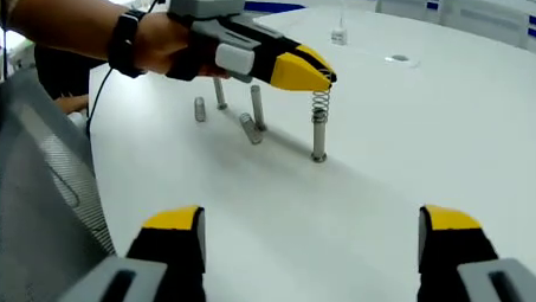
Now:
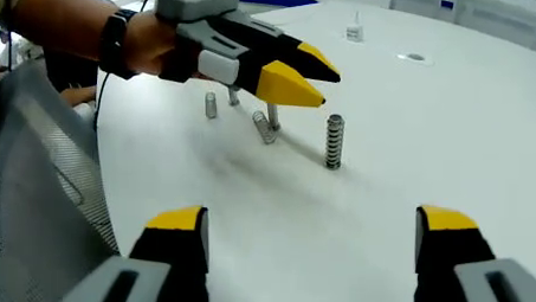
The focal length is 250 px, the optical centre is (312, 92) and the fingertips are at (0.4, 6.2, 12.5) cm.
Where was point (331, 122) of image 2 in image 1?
[318, 120]
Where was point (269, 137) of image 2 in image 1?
[256, 138]
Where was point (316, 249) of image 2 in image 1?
[309, 244]
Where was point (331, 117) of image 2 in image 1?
[317, 116]
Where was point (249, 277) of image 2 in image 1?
[243, 273]
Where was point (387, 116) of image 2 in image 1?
[375, 116]
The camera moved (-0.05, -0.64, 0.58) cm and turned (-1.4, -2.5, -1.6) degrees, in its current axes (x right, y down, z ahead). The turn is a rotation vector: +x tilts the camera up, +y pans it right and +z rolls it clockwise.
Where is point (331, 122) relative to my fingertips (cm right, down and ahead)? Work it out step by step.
Match in image 1: (318, 120)
Lens distortion: small
With the camera's turn undone = (318, 120) rotated by (1.4, 2.5, 1.6) degrees = (328, 114)
Parallax in y = 114 − 122 = -8 px, too small to triangulate
Estimated depth ≈ 21.7 cm
Right of the camera = (x − centre x) × depth ÷ focal length = (331 − 312) × 21.7 ÷ 250 = 1.6 cm
Down from the camera = (y − centre y) × depth ÷ focal length = (122 − 92) × 21.7 ÷ 250 = 2.6 cm
Offset = (right, down, depth) − fingertips = (1.6, 2.6, 21.7) − (0.4, 6.2, 12.5) = (1.2, -3.6, 9.2) cm
Is that point where the fingertips would close? no
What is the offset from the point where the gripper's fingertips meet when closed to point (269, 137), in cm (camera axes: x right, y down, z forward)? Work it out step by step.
Match in image 1: (256, 138)
Lens distortion: small
With the camera's turn undone = (256, 138) rotated by (1.4, 2.5, 1.6) degrees = (266, 130)
Parallax in y = 130 − 137 = -7 px, too small to triangulate
Estimated depth ≈ 27.7 cm
Right of the camera ≈ -4.9 cm
Down from the camera ≈ 5.2 cm
Offset = (right, down, depth) − fingertips = (-4.9, 5.2, 27.7) − (0.4, 6.2, 12.5) = (-5.3, -1.0, 15.2) cm
Is that point where the fingertips would close? no
